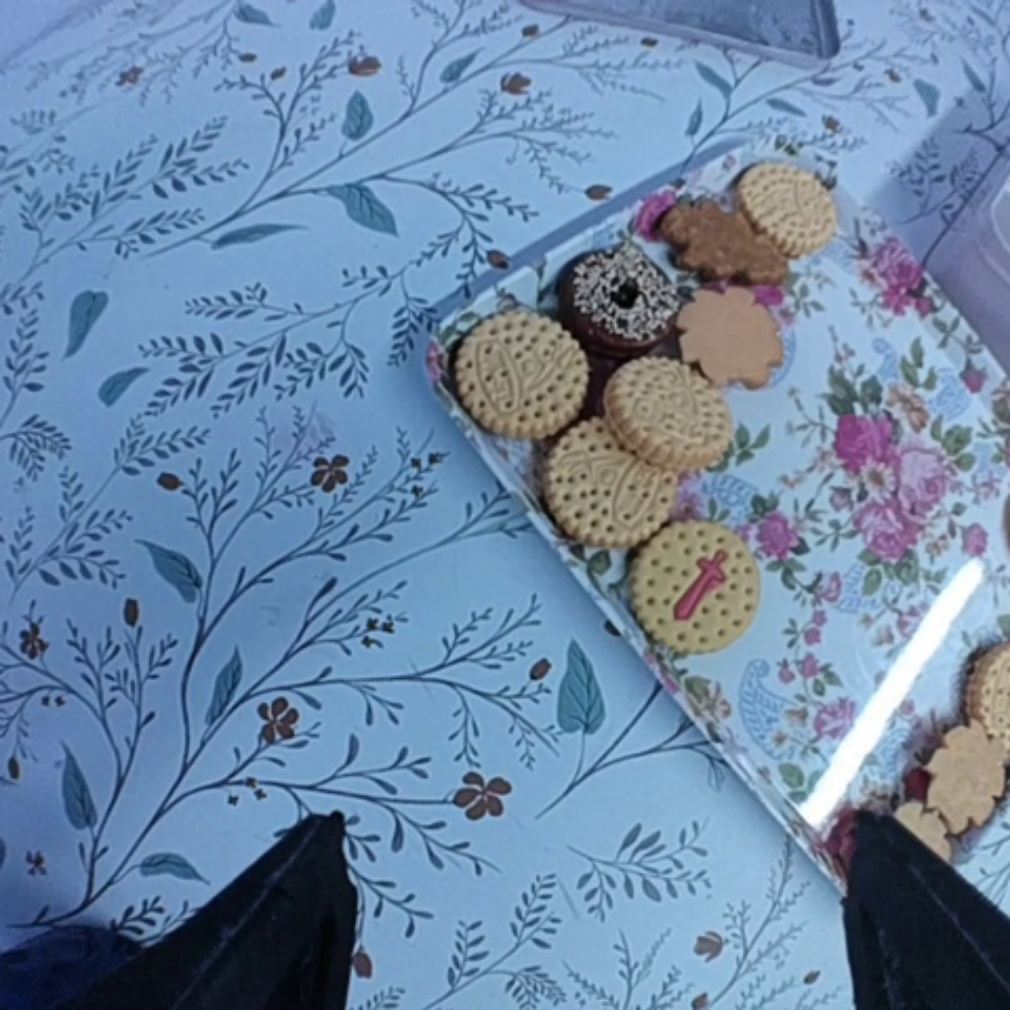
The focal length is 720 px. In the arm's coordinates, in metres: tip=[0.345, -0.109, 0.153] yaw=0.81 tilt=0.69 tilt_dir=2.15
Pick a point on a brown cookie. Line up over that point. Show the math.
Brown cookie: at (718, 243)
Where the gripper would land: (520, 742)
Gap right in the image ≈ 0.077 m
Gap up in the image ≈ 0.195 m
Image right, in the arm's axes = (cos(yaw), sin(yaw)) = (cos(0.81), sin(0.81)) = (0.689, 0.724)
Image up, in the arm's axes = (-sin(yaw), cos(yaw)) = (-0.724, 0.689)
Move = gap right * image right + gap up * image up = 0.077 * (0.689, 0.724) + 0.195 * (-0.724, 0.689) = (-0.088, 0.190) m
Target = tip + move = (0.345, -0.109) + (-0.088, 0.190) = (0.257, 0.081) m
Length of the move = sqrt((-0.088)^2 + 0.190^2) = 0.209 m
Already lined up (within 0.02 m)? 0.209 >= 0.02, so no
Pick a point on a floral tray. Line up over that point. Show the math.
Floral tray: at (886, 421)
Where the gripper would land: (520, 742)
Gap right in the image ≈ 0.153 m
Gap up in the image ≈ 0.125 m
Image right, in the arm's axes = (cos(yaw), sin(yaw)) = (cos(0.81), sin(0.81)) = (0.689, 0.724)
Image up, in the arm's axes = (-sin(yaw), cos(yaw)) = (-0.724, 0.689)
Move = gap right * image right + gap up * image up = 0.153 * (0.689, 0.724) + 0.125 * (-0.724, 0.689) = (0.015, 0.197) m
Target = tip + move = (0.345, -0.109) + (0.015, 0.197) = (0.360, 0.088) m
Length of the move = sqrt(0.015^2 + 0.197^2) = 0.198 m
Already lined up (within 0.02 m)? 0.198 >= 0.02, so no
